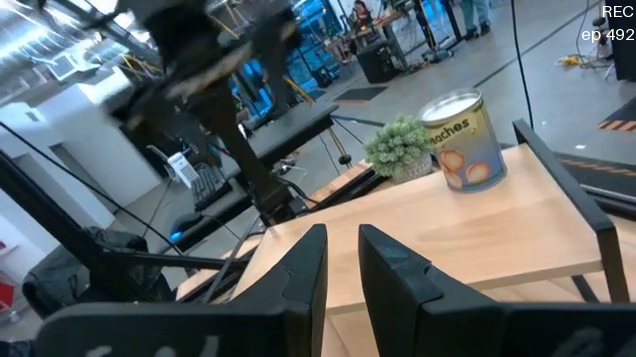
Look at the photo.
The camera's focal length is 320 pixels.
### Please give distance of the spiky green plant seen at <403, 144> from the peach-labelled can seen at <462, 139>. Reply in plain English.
They're about 33.0 centimeters apart.

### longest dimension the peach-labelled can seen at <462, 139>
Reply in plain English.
Roughly 11.5 centimeters at its longest.

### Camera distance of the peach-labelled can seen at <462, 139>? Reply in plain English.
Maybe 33.7 centimeters.

